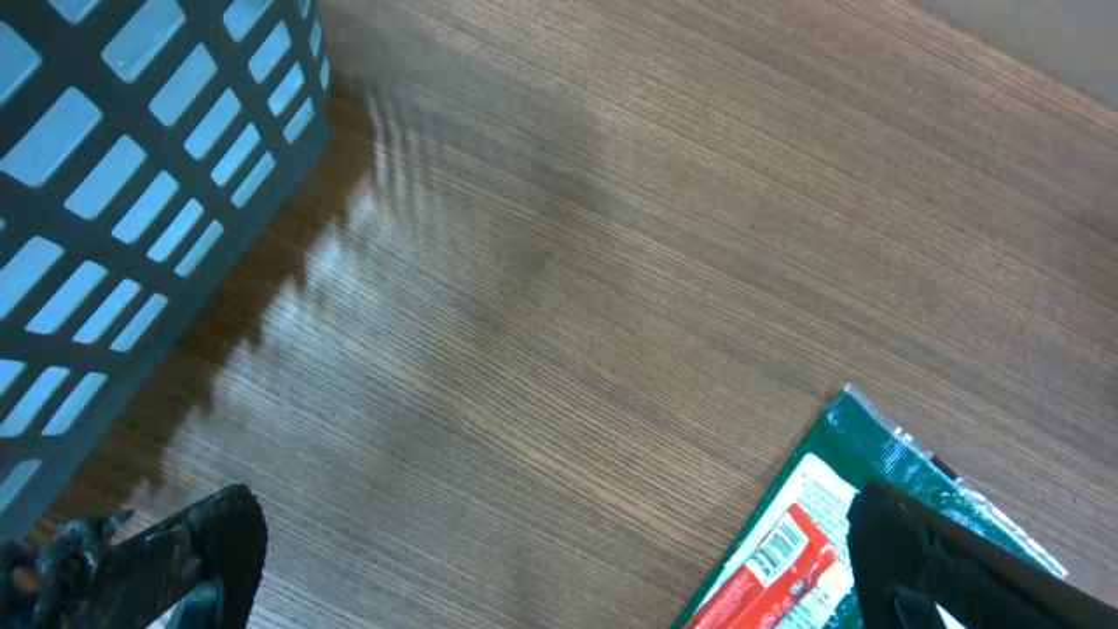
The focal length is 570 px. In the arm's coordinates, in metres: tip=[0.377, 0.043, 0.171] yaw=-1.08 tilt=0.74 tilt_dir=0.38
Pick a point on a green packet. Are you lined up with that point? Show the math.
Green packet: at (856, 448)
Spot straight below the gripper: (516, 492)
Offset right in the picture ≈ 0.176 m
Offset up in the picture ≈ 0.023 m
Picture right, in the arm's axes = (cos(yaw), sin(yaw)) = (cos(-1.08), sin(-1.08)) = (0.471, -0.882)
Picture up, in the arm's axes = (-sin(yaw), cos(yaw)) = (0.882, 0.471)
Move = offset right · picture right + offset up · picture up = 0.176 · (0.471, -0.882) + 0.023 · (0.882, 0.471) = (0.103, -0.144) m
New position = tip + move = (0.377, 0.043) + (0.103, -0.144) = (0.480, -0.101) m
Distance to move = √(0.103² + (-0.144)²) = 0.177 m
Lined up (within 0.02 m)? 0.177 ≥ 0.02, so no
